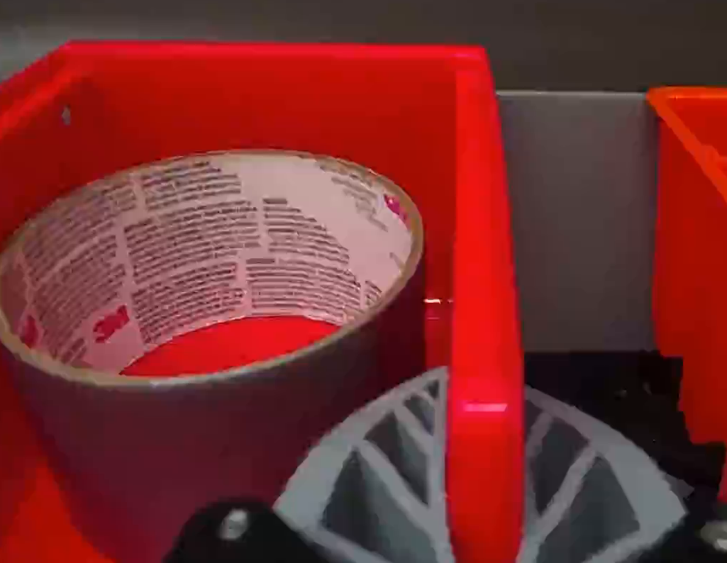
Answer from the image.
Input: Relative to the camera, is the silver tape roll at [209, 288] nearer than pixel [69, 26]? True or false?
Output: true
